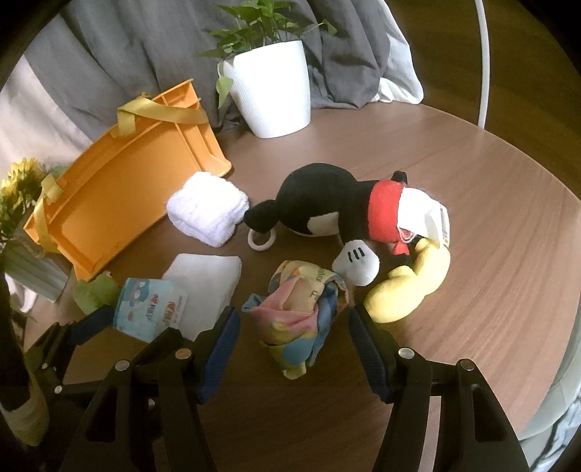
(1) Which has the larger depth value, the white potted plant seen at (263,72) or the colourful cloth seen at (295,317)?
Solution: white potted plant
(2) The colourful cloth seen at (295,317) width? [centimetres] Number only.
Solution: 5.2
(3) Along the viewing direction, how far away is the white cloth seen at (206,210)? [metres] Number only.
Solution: 0.178
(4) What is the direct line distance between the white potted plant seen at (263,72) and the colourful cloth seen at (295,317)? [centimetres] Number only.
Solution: 30.4
